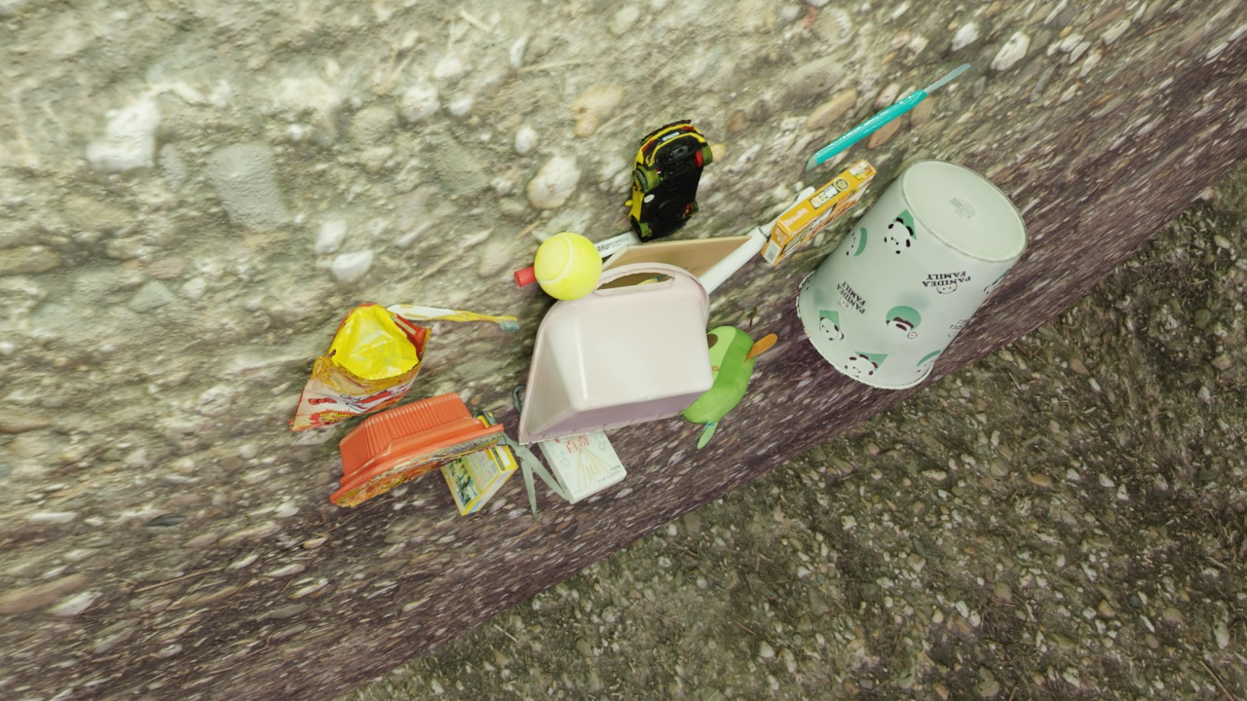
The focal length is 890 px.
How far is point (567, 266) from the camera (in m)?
0.826
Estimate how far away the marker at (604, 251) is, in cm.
91.1
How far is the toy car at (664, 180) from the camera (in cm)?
83.9
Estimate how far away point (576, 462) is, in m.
1.210
